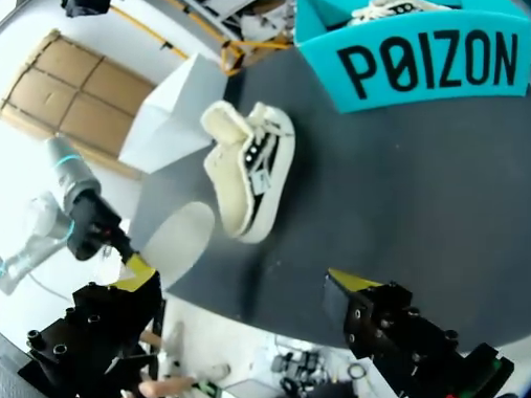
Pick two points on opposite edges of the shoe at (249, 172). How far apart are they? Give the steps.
Real size ≈ 13.9 cm
Endpoints: (206, 172), (288, 172)
Size in the image = 288 - 206 = 82 px
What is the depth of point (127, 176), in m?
1.486
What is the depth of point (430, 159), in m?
0.216
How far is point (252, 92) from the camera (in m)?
0.543
